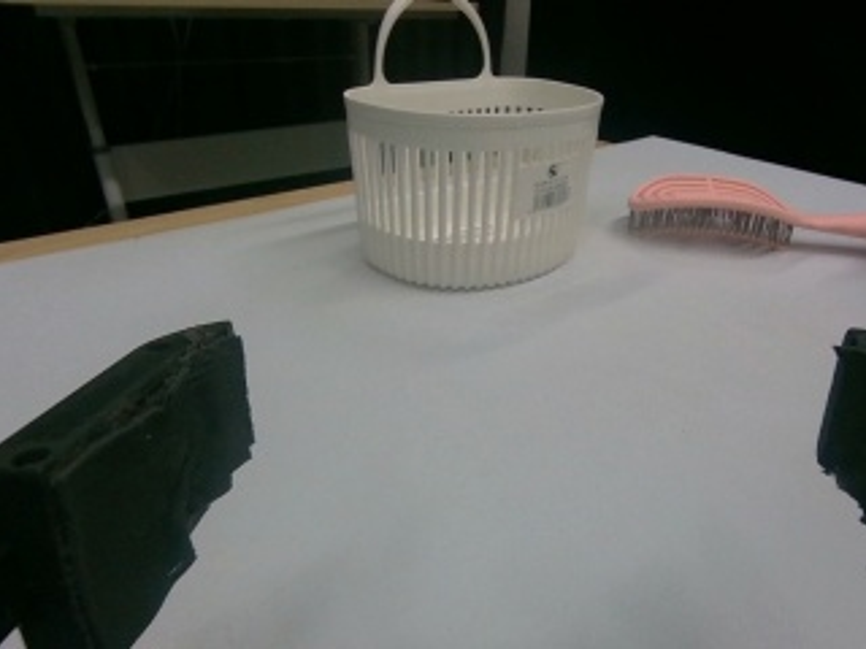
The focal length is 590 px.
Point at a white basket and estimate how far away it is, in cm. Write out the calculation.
Pixel: (472, 185)
Edges: (350, 144), (594, 144)
Span in the image = 594 − 350 = 244 px
True span ≈ 13.9 cm
Depth = focal length × true span / span in the image = 590 × 13.9 / 244 = 33.6 cm
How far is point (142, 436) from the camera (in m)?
0.064
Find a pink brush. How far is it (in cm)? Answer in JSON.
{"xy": [767, 214], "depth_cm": 41.3}
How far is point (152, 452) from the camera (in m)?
0.066
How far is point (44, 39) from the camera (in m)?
1.355
